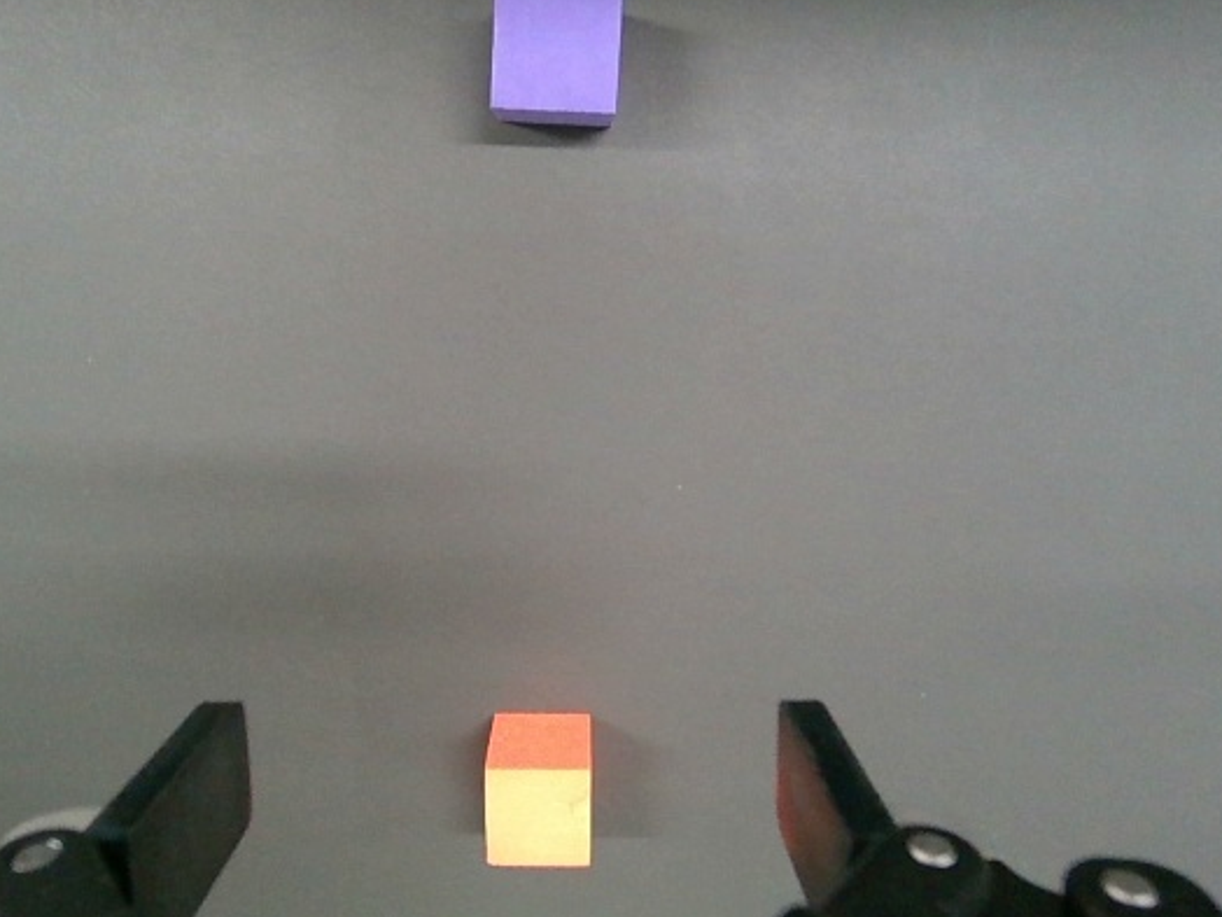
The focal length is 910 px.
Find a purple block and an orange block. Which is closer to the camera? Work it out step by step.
Purple block: at (556, 38), depth: about 42.8 cm
Orange block: at (539, 766), depth: about 50.5 cm
Depths: 42.8 < 50.5
Answer: purple block
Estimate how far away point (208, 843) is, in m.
0.138
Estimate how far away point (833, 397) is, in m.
0.514
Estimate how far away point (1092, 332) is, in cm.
50.2
